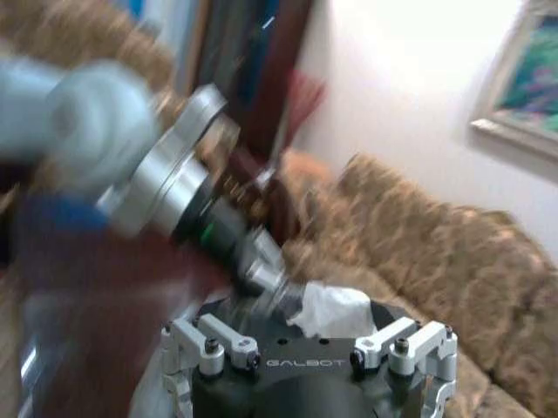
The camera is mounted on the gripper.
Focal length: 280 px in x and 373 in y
1. How far off is the spot at pixel x=234, y=40 from whoever took this picture? Roughly is fine.
around 3.2 m
2. Which sits closer to the camera, the spot at pixel x=263, y=121 or the spot at pixel x=411, y=22, in this frame?
the spot at pixel x=411, y=22
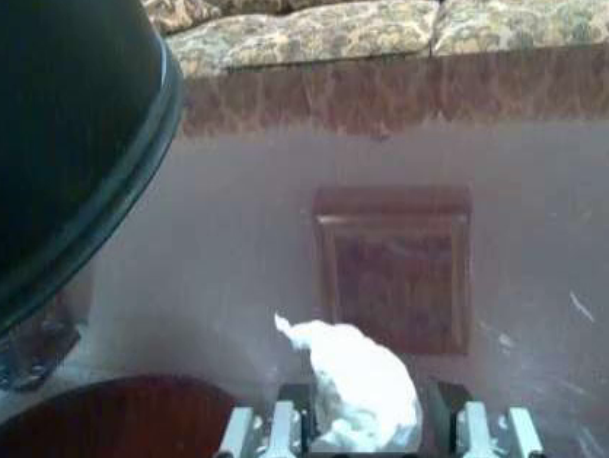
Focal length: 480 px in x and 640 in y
3. How far off is the spot at pixel x=163, y=267 from whoever took this picture? Roughly is fine.
around 0.4 m
4. Which sits closer to the camera, the spot at pixel x=462, y=258 or the spot at pixel x=89, y=286, in this frame?
the spot at pixel x=462, y=258
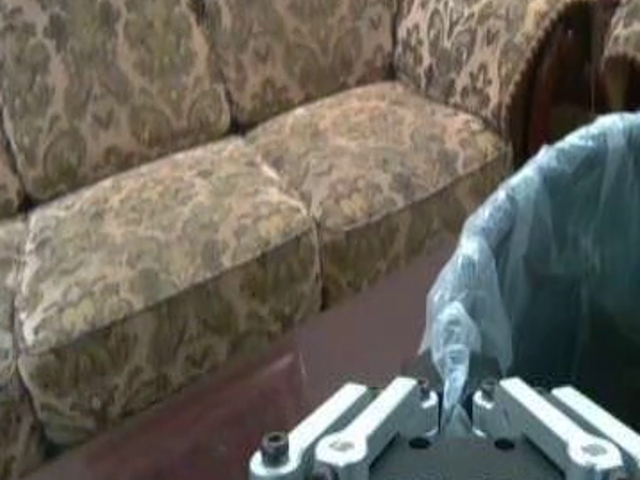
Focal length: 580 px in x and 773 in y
5. How far off is the spot at pixel x=182, y=195 from whoever took this picture? Roughly is fine.
around 1.4 m
6. Which sits closer to the camera, the spot at pixel x=43, y=300 or the spot at pixel x=587, y=165, in this frame?
the spot at pixel x=587, y=165
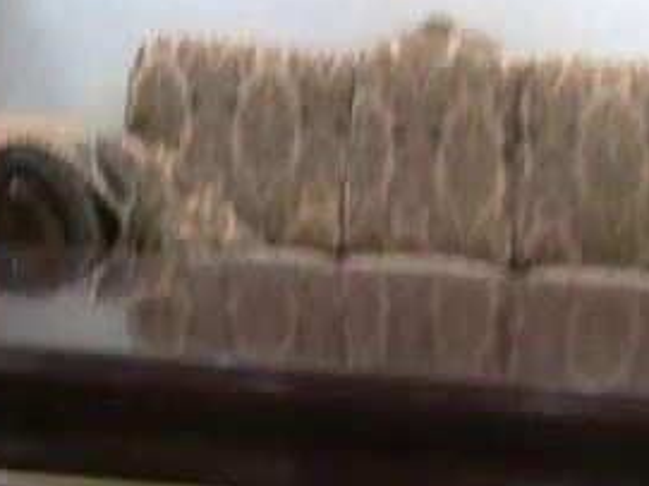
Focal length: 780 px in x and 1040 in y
7. How far off is the spot at pixel x=520, y=8 from whoever took this picture? Roughly is fine.
around 2.8 m
8. Which sits closer to the camera, the spot at pixel x=37, y=281 or the spot at pixel x=645, y=365, in this frame?
the spot at pixel x=645, y=365
